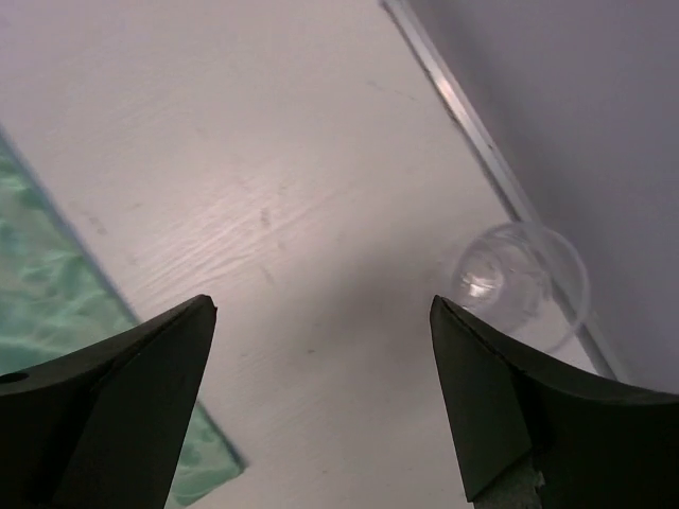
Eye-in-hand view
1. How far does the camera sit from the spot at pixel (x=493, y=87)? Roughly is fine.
32 cm.
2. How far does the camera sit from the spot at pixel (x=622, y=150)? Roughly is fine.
27 cm.
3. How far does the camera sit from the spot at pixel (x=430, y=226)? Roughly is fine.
33 cm.
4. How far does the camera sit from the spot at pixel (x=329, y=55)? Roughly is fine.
32 cm.
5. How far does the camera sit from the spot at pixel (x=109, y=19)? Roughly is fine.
31 cm.
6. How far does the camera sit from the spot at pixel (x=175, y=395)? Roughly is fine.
12 cm.
